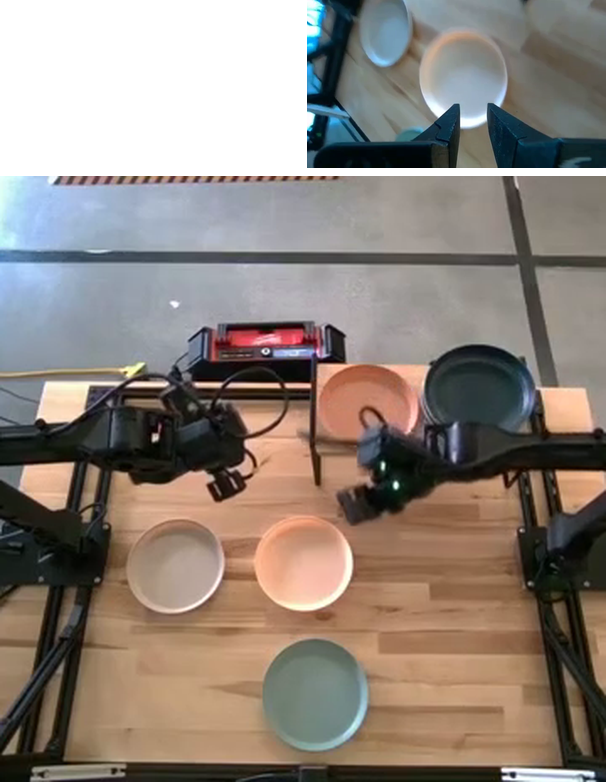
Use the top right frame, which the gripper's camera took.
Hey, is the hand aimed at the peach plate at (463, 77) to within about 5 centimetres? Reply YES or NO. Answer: YES
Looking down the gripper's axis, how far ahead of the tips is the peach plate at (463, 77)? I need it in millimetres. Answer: Roughly 196 millimetres.
